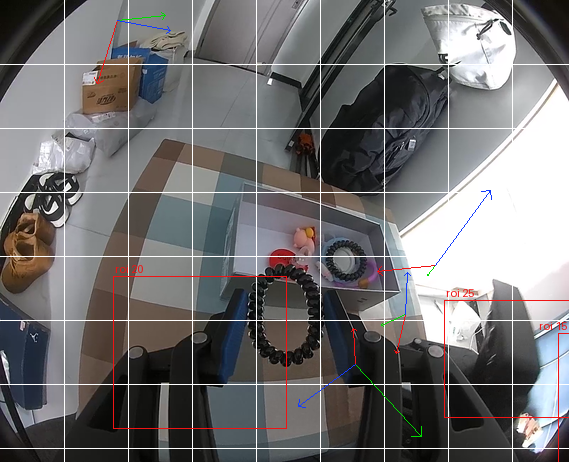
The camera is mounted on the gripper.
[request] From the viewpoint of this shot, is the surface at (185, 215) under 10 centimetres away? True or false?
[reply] false
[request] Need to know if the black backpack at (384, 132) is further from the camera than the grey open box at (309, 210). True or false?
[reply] true
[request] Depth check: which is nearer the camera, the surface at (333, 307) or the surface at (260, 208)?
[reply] the surface at (333, 307)
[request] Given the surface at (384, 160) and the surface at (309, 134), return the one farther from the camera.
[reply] the surface at (309, 134)
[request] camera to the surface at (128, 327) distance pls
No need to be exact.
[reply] approximately 14 centimetres
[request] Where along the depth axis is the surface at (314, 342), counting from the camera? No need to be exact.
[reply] approximately 11 centimetres
